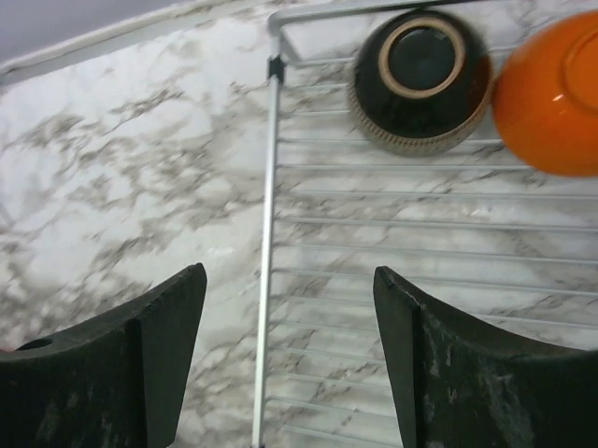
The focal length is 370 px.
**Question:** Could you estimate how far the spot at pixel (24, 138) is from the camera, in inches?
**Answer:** 18.7 in

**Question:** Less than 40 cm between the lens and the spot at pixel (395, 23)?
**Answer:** yes

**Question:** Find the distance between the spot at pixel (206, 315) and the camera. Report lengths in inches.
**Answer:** 15.8 in

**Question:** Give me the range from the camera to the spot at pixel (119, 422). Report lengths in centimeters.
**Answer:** 8.2 cm

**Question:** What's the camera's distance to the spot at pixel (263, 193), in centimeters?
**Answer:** 38.5 cm

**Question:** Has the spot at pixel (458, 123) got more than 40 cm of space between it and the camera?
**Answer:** no

